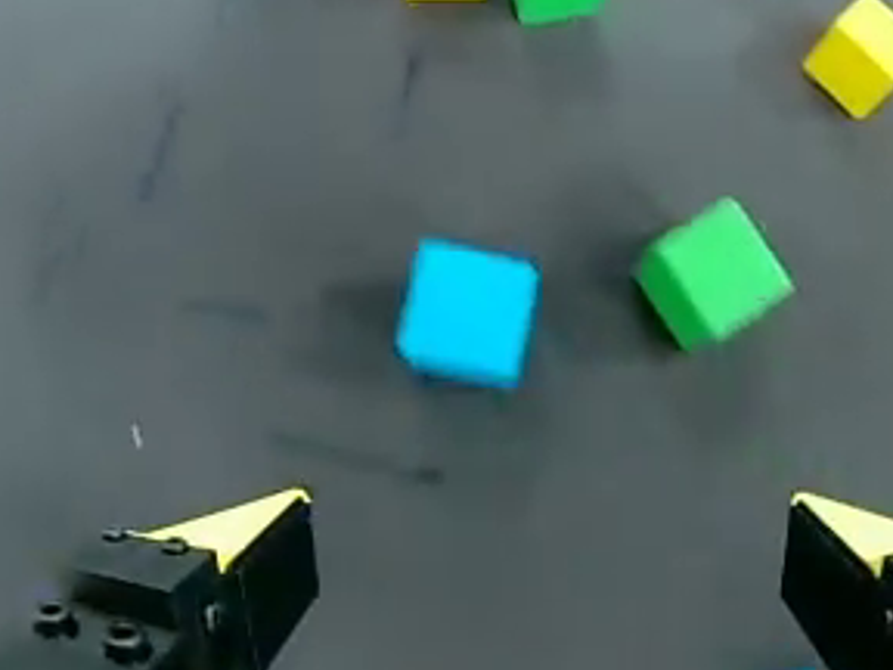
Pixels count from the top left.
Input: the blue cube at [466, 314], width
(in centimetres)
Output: 3.2
